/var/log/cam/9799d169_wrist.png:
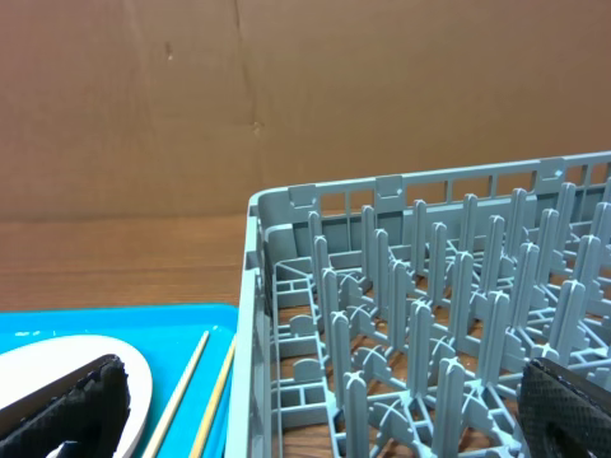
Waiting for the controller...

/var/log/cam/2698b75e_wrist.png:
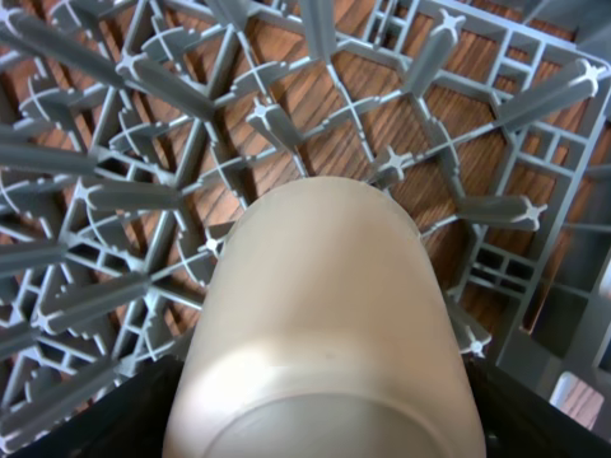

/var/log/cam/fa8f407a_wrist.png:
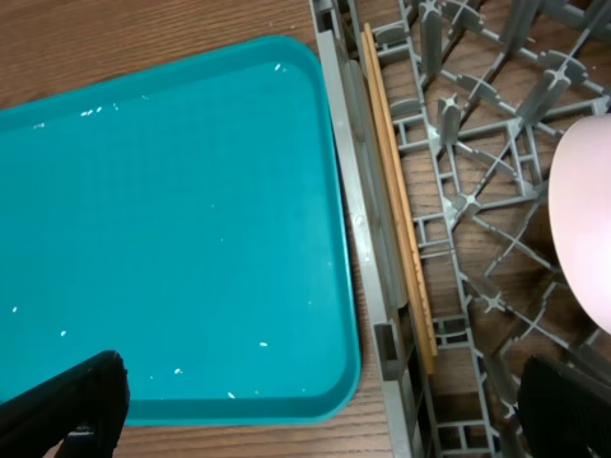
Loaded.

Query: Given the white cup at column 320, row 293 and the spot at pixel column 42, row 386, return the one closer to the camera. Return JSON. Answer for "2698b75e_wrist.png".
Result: {"estimate": "white cup at column 320, row 293"}
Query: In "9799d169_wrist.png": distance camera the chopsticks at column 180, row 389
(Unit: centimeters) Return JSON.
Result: {"estimate_cm": 32.8}
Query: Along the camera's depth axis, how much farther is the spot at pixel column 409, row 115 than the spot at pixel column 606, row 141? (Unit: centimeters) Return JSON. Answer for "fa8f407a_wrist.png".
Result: {"estimate_cm": 12.5}
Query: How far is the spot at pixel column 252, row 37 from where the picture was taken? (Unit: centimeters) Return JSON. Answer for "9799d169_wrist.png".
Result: {"estimate_cm": 53.3}
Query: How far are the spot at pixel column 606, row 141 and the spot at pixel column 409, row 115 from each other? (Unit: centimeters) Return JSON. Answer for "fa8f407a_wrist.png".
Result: {"estimate_cm": 14.6}
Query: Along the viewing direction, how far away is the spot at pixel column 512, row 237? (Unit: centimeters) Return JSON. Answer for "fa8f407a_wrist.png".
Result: {"estimate_cm": 27.2}
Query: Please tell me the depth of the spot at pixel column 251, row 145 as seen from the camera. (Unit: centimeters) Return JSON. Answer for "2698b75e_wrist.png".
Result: {"estimate_cm": 23.4}
